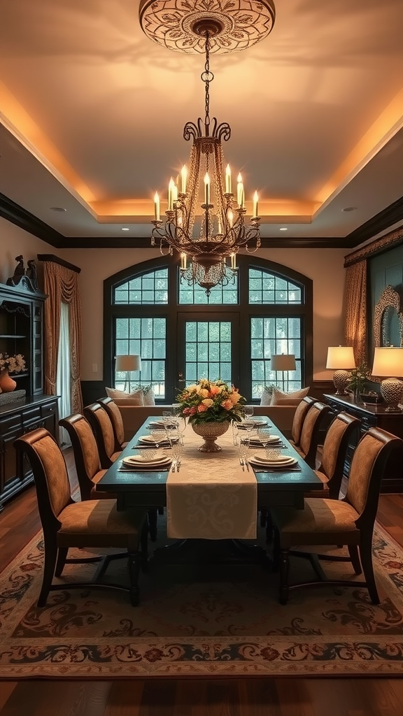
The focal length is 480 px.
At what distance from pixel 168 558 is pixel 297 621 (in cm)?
92

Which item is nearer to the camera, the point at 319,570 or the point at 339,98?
the point at 319,570

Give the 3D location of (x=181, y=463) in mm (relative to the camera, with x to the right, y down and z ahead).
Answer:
(-115, 608, 2768)

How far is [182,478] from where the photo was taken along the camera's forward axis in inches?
97.5

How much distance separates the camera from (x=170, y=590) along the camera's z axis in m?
2.75

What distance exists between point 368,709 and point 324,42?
10.9 ft

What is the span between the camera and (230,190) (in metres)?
2.89

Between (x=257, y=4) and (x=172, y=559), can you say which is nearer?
(x=257, y=4)

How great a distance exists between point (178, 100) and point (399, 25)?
1546mm

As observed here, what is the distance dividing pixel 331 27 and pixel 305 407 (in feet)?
8.86

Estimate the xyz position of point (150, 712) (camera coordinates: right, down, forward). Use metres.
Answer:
(-0.20, 1.37, 1.85)

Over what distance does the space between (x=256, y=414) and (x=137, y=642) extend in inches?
149

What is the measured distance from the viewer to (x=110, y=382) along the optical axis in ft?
23.7

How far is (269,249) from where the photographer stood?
23.5 ft

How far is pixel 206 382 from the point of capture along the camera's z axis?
3008mm

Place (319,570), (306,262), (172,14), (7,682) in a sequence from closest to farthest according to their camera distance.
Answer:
(7,682) → (172,14) → (319,570) → (306,262)

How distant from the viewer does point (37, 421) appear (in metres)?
4.89

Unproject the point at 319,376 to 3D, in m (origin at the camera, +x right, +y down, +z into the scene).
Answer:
(1.77, 0.28, 7.20)

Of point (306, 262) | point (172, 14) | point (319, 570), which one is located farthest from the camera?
point (306, 262)

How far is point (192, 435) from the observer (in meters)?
3.69

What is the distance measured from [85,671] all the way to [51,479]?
932 mm

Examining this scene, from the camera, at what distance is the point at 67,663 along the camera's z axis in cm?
212

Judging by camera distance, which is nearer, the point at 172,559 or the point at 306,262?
the point at 172,559
